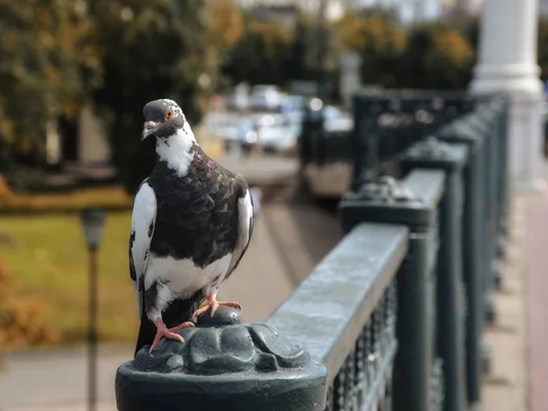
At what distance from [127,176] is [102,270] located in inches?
366

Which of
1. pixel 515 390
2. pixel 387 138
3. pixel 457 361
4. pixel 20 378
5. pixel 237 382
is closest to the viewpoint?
pixel 237 382

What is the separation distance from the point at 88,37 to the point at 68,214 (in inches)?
198

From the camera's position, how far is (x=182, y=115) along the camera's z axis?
212 centimetres

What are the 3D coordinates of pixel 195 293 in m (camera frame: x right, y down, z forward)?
(-0.16, 0.18, 2.19)

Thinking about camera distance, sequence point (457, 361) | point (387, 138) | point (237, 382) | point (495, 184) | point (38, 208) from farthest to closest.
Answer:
point (38, 208) > point (387, 138) > point (495, 184) > point (457, 361) > point (237, 382)

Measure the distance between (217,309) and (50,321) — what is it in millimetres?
17636

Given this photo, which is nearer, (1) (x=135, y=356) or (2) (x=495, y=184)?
(1) (x=135, y=356)

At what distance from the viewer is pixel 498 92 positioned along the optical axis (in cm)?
1495

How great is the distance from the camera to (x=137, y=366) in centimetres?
168

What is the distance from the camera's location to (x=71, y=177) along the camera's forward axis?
120 feet

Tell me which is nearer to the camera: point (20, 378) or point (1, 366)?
point (1, 366)

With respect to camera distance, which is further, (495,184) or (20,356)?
(20,356)

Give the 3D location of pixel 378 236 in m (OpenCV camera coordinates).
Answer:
(0.31, 0.09, 3.15)

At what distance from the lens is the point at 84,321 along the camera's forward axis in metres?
19.3

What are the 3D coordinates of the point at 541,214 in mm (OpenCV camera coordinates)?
(3675, 121, 14445)

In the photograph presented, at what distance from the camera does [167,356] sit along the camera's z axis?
5.46 feet

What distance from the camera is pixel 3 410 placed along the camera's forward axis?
1572 centimetres

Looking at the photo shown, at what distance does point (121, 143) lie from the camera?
1277 inches

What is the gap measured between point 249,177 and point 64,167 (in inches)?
363

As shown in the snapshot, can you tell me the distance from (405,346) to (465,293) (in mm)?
2956

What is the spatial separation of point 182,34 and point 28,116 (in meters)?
9.31

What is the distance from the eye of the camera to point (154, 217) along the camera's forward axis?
2.08 metres
